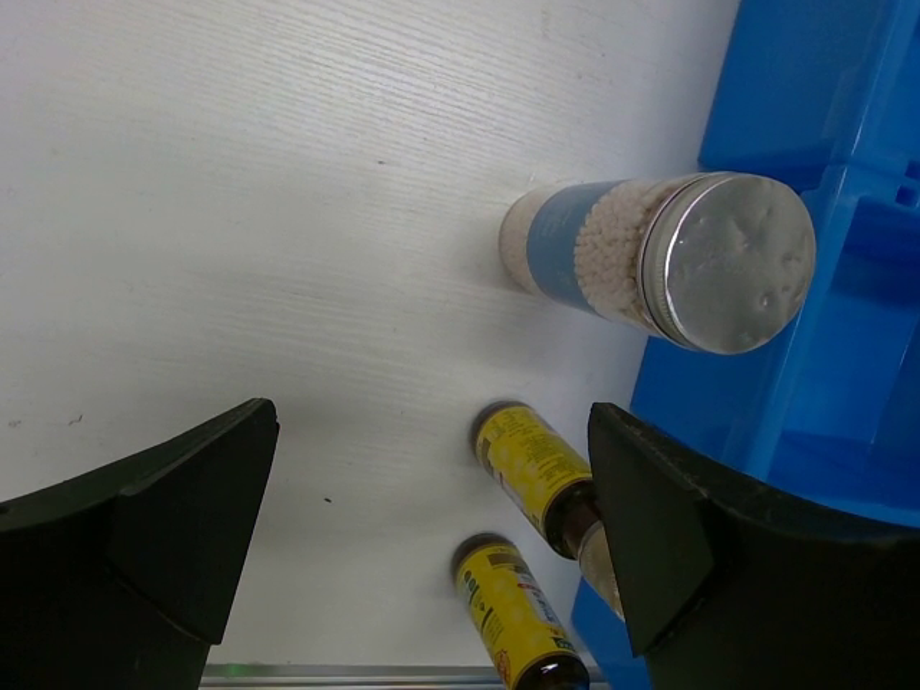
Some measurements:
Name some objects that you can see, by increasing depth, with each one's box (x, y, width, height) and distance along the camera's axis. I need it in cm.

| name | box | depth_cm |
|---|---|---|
| clear jar | [499, 172, 316, 182] | 17.2 |
| yellow labeled bottle | [470, 401, 152, 216] | 24.4 |
| blue plastic bin | [700, 0, 220, 181] | 25.0 |
| yellow labeled bottle | [451, 533, 138, 157] | 25.9 |
| blue plastic bin | [572, 581, 79, 109] | 34.9 |

